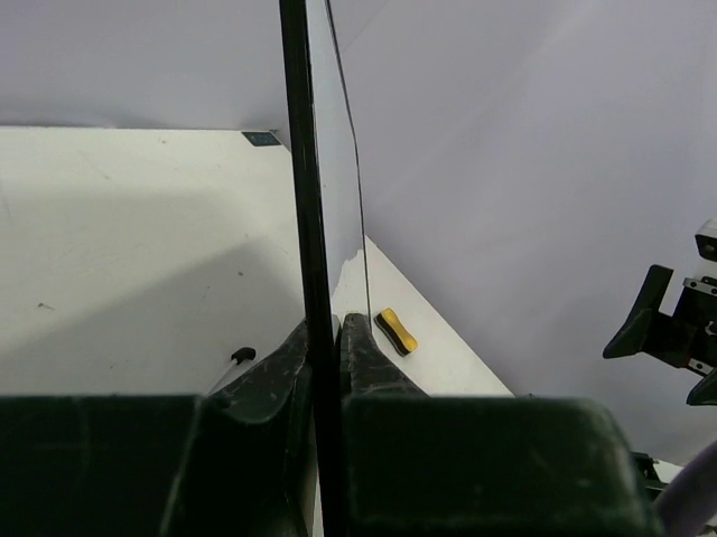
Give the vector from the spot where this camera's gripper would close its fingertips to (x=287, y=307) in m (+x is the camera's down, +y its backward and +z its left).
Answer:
(0.023, -0.361, 0.067)

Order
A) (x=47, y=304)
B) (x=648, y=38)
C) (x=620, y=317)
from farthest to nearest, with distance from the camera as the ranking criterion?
(x=620, y=317), (x=648, y=38), (x=47, y=304)

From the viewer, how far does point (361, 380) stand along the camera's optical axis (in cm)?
8.7

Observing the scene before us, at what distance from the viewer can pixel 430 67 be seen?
30.20 inches

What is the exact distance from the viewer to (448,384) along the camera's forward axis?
0.68 metres

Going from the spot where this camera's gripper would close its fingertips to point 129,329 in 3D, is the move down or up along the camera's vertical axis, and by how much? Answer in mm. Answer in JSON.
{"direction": "down", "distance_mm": 28}

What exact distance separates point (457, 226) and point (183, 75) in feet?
1.75

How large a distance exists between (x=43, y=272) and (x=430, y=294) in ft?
2.27

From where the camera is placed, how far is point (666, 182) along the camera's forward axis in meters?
0.72

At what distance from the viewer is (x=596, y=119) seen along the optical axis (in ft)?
2.37

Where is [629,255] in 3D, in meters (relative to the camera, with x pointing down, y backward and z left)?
(-0.030, -0.772, -0.494)

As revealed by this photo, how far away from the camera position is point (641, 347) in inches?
18.64

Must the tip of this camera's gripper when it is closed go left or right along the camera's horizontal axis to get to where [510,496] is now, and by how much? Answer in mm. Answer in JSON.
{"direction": "right", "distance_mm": 16}

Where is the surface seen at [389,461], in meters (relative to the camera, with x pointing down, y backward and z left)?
(0.013, -0.031, -0.003)

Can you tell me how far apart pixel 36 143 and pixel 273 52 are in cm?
37.2

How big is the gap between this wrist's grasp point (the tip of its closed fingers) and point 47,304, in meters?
0.26

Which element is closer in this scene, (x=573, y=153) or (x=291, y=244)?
(x=291, y=244)

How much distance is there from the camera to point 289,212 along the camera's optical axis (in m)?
0.67

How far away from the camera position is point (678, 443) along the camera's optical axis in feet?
2.80

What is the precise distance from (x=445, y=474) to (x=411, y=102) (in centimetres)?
83.4

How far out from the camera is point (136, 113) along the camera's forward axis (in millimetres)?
520

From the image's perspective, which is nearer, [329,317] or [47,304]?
[329,317]

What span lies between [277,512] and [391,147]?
0.81m

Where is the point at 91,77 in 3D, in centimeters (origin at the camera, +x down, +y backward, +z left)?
(-19.1, -42.6, 25.3)

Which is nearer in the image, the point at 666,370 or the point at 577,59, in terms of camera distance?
the point at 577,59

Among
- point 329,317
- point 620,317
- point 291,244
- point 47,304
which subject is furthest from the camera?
point 620,317
